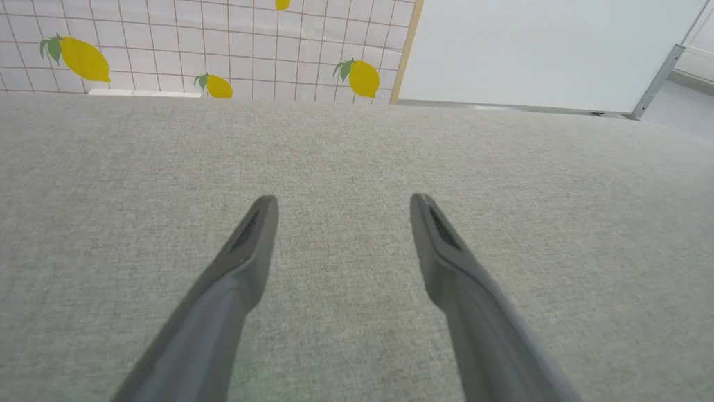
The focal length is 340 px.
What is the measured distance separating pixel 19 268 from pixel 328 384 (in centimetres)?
12.9

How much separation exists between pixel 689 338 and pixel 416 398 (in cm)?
14.4

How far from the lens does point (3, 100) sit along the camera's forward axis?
0.220 meters

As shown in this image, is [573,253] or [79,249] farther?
[573,253]

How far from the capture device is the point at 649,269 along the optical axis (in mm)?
203

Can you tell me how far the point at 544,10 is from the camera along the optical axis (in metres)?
1.038

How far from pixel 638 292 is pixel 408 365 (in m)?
0.140

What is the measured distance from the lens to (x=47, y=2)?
54.6cm

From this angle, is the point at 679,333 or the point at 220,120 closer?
the point at 679,333

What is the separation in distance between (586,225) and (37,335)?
0.282m

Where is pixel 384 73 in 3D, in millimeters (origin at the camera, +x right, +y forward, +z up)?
(67, 832, 314)

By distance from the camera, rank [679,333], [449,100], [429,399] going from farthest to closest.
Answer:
1. [449,100]
2. [679,333]
3. [429,399]

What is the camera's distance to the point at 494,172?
0.847 feet

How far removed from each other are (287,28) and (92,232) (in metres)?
0.679

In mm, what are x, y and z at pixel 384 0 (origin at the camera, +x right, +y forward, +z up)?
(59, 719, 435)

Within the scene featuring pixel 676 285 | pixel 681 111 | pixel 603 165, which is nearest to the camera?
pixel 676 285

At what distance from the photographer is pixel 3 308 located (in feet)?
0.362

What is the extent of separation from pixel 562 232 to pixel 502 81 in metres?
1.111

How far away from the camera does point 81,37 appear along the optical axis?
60.1 centimetres

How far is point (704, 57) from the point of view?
2571mm

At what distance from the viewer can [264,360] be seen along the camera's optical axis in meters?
0.117

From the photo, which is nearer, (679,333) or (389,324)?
(389,324)

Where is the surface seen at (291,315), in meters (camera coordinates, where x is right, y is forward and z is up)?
(-0.026, 0.133, -0.044)
